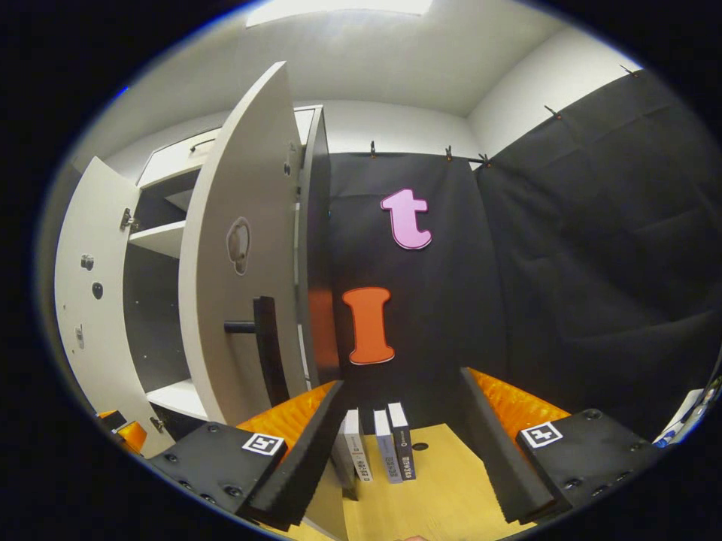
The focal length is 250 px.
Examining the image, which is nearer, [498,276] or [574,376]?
[574,376]

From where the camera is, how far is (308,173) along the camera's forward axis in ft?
1.295

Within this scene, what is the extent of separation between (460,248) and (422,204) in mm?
243

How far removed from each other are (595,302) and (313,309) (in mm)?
814

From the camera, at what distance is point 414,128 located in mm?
1508

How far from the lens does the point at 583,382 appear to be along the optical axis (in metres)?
0.456

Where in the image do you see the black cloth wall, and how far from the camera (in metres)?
(588, 262), 0.516 metres

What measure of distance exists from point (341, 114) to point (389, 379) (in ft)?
6.455

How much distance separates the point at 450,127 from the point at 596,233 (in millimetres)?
1658

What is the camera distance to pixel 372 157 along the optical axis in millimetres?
951

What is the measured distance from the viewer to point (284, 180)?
0.324m

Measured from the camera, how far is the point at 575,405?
0.450m

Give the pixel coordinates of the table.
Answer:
(438, 496)

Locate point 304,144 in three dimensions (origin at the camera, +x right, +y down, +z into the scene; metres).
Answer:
(-0.119, -0.280, 0.409)

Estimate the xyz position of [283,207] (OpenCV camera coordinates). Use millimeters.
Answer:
(-115, -104, 329)

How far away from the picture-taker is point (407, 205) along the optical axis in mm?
875

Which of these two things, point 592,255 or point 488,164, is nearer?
point 592,255

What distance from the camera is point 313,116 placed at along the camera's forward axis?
42.7cm

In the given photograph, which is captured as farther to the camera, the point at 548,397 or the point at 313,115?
the point at 548,397
